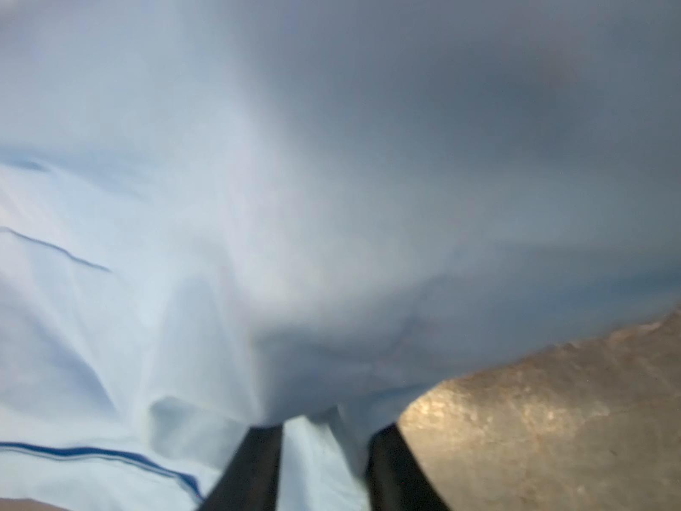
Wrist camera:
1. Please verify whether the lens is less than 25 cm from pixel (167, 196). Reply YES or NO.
YES.
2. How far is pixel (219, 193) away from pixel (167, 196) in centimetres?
Approx. 2.2 cm.
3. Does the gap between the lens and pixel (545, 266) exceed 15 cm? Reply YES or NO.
NO.
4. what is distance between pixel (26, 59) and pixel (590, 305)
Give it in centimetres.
Approx. 21.8 cm.
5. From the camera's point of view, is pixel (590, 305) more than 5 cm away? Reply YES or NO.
YES.
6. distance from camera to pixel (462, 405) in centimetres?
Approx. 11.5 cm.
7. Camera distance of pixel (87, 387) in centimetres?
Approx. 13.7 cm.
